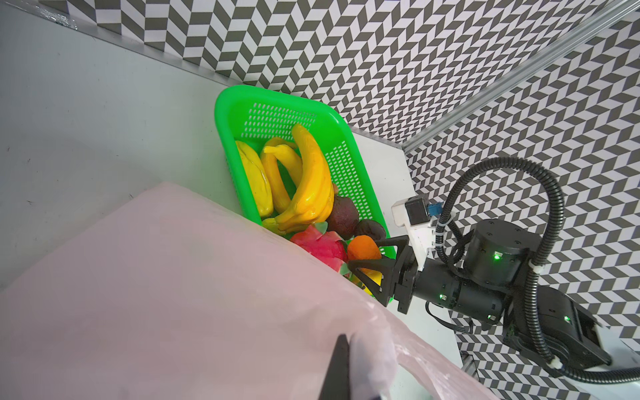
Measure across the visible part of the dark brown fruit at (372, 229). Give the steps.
True span ≈ 5.8 cm
Opposite edges: (356, 226), (386, 232)
Span in the image = √((386 − 356)² + (232 − 226)²) = 31 px
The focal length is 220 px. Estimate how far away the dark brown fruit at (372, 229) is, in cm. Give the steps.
Distance = focal length × true span ÷ span in the image = 220 × 5.8 ÷ 31 = 41.2 cm
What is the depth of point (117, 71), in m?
0.321
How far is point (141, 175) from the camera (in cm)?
30.2
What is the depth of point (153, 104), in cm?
33.8
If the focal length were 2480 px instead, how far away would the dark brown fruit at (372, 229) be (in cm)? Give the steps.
Distance = focal length × true span ÷ span in the image = 2480 × 5.8 ÷ 31 = 464.0 cm
